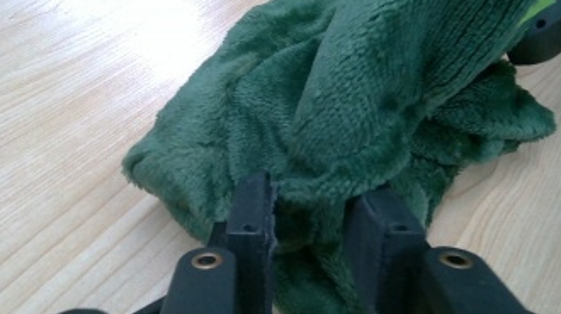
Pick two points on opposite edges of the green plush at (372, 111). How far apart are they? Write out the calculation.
Real size: about 11.0 cm
Edges: (250, 11), (452, 177)
Apparent size = sqrt((452 - 250)^2 + (177 - 11)^2) = 261 px
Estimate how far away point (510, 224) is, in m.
0.155
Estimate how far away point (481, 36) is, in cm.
8.5
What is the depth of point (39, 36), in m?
0.227
